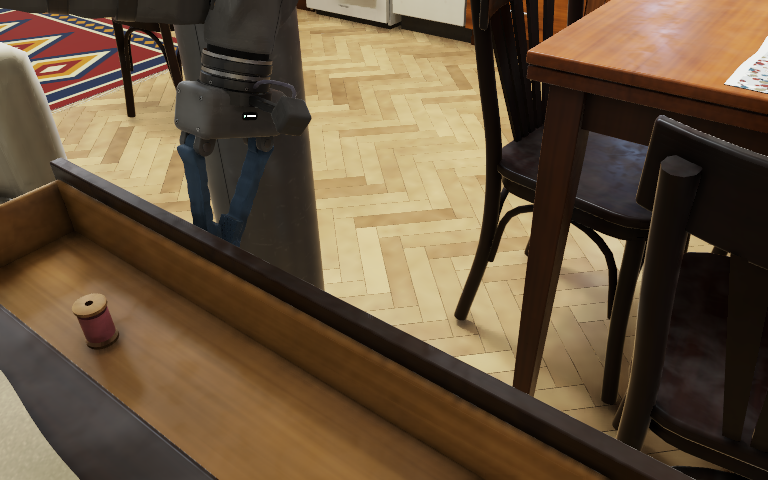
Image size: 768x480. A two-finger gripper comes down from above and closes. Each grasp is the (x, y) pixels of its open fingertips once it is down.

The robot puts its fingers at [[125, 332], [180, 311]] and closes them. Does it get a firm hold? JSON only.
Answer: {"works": false, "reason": "finger_hits_object"}

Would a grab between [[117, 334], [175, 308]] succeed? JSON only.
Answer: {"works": false, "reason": "finger_hits_object"}

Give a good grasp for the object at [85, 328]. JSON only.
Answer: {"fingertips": [[70, 341], [127, 319]]}

